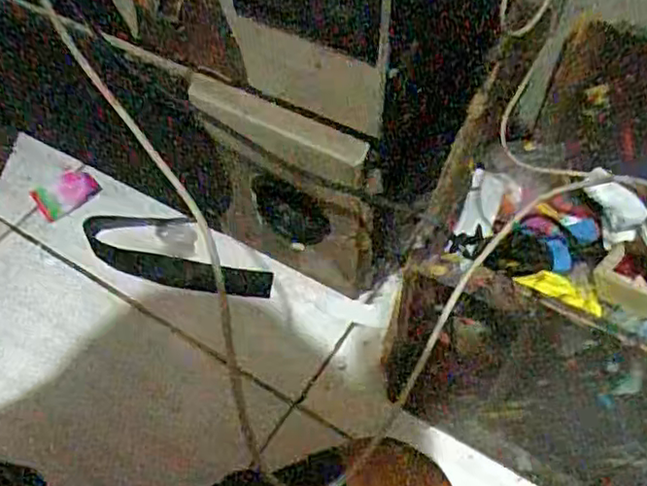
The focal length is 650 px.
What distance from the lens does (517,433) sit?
1.811 ft

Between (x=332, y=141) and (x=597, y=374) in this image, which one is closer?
(x=597, y=374)

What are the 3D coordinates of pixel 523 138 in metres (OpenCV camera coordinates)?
(0.214, -0.112, 0.691)

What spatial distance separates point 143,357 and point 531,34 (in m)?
0.482

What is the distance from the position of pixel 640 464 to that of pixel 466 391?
139mm

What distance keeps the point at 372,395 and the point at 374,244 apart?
0.149 m

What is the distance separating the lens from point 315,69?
18.21 inches

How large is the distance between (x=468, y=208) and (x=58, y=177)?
0.545 m

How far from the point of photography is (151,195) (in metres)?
0.828

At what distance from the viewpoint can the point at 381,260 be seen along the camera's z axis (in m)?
0.658

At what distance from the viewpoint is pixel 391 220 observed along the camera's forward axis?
600 mm

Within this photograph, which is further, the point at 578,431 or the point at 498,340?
the point at 578,431

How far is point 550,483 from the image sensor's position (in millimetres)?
573

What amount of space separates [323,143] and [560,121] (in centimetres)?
28.0

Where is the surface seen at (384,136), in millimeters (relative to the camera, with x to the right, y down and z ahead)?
(48, -85, 513)

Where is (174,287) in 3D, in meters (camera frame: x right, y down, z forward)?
(-0.168, 0.050, 0.728)

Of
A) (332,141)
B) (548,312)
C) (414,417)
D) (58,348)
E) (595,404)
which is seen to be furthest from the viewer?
(58,348)

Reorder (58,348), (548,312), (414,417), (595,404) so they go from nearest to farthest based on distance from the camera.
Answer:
(548,312) < (595,404) < (414,417) < (58,348)

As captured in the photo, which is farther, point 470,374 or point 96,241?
point 96,241

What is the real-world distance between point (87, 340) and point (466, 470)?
1.368ft

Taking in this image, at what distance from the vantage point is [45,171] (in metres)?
0.890

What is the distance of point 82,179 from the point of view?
85.5 cm

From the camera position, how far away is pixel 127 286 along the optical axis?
28.93 inches
